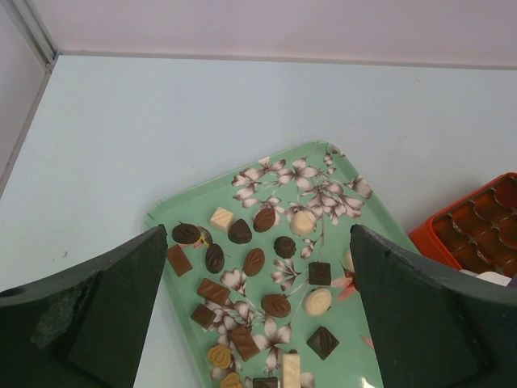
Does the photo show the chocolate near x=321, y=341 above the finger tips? No.
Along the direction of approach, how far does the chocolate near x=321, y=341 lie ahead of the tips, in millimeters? 17 mm more.
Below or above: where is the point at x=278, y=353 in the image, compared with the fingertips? The point at x=278, y=353 appears below the fingertips in the image.
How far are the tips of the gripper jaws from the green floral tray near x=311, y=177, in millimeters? Roughly 334 mm.
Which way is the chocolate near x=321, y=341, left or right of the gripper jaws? Right, as far as I can tell.
